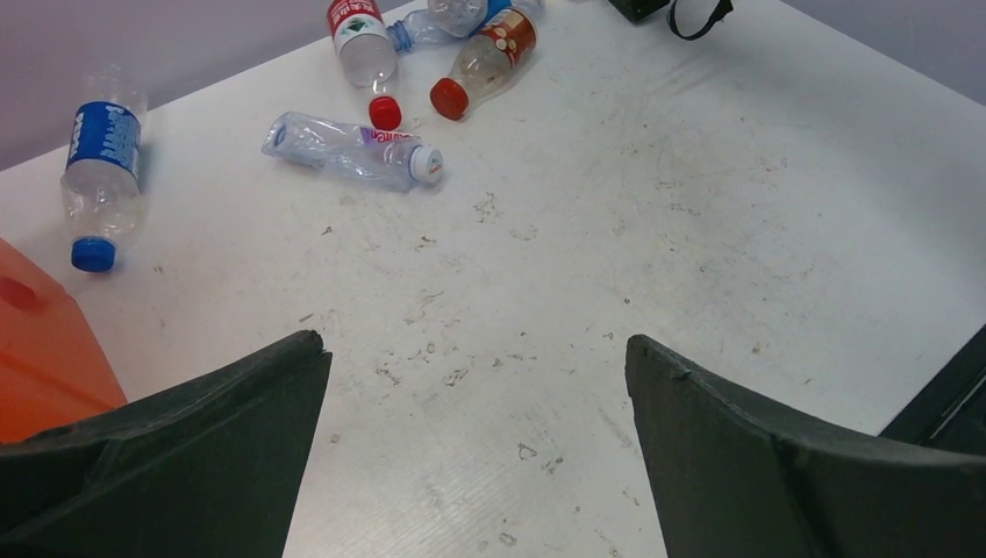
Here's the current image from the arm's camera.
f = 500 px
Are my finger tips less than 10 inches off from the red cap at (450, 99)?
no
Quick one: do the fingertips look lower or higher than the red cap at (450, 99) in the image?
lower
